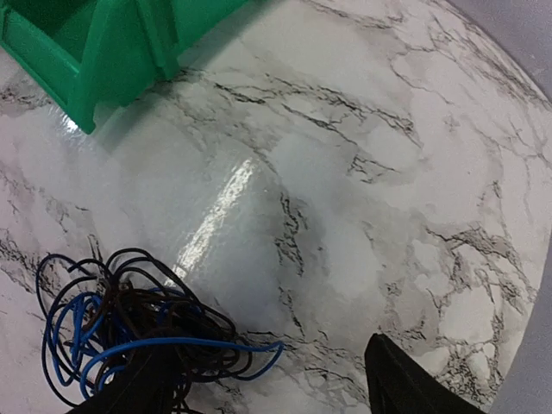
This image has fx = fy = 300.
Would point <318, 325> be farther from the viewpoint than point <504, 162>? Yes or no?
=> No.
Need depth of point <149, 150> from the camera. Measure in centimetres.
=> 14.8 centimetres.
Please determine whether point <165, 277> is closer to the camera than point <241, 59>. Yes or no?
=> Yes.
